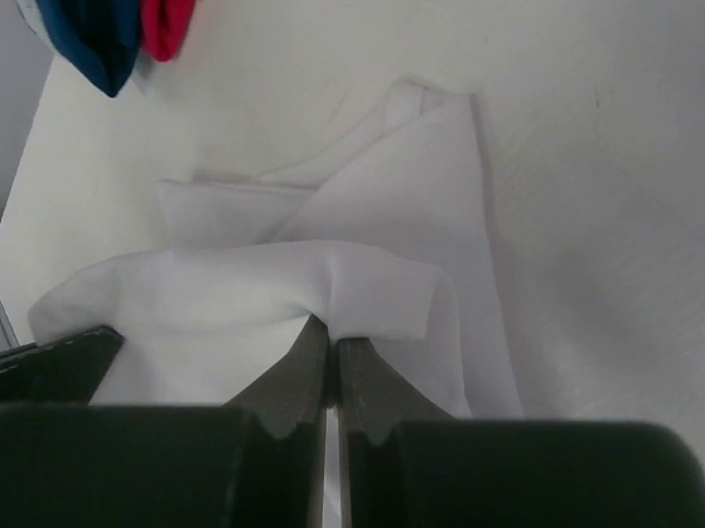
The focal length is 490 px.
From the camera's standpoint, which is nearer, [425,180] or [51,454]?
[51,454]

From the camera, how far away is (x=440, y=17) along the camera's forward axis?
0.677ft

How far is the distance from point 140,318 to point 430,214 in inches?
5.20

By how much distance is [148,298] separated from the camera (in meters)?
0.21

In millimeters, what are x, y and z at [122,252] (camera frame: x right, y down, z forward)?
(-158, -8, 341)

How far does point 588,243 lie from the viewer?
180 millimetres

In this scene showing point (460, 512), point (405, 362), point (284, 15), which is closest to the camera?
point (460, 512)

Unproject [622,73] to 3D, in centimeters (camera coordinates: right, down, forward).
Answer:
(9.2, -6.5, 17.2)

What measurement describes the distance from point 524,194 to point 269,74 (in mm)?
146

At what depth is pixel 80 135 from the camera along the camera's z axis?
367 mm

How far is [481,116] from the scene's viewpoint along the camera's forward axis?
0.655 ft

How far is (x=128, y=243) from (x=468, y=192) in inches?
9.59

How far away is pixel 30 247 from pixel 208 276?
1.081 feet

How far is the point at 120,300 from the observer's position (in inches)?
8.42

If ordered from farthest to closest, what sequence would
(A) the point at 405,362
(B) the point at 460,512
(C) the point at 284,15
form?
(C) the point at 284,15, (A) the point at 405,362, (B) the point at 460,512

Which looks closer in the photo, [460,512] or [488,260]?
[460,512]

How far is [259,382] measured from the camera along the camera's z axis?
0.302 feet

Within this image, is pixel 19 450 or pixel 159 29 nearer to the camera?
pixel 19 450

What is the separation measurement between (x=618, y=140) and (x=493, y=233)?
0.05 m

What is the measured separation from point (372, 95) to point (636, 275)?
13.0 centimetres

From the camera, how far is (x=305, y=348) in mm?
112

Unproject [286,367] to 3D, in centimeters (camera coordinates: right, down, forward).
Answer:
(-1.3, 2.0, 10.0)

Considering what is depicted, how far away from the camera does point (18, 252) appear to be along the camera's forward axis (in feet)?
1.47
